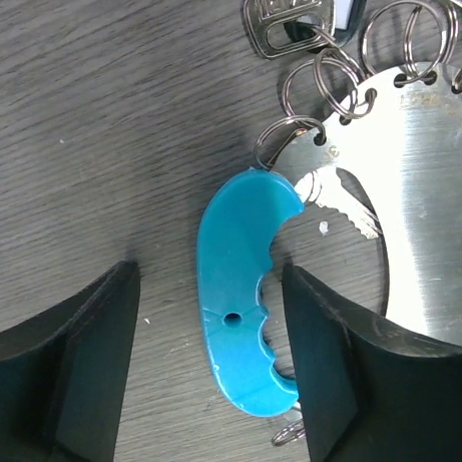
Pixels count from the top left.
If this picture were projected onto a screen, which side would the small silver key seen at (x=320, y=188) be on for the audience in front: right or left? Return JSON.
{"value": "right"}
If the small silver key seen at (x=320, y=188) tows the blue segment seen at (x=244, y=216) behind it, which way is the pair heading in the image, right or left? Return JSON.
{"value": "right"}
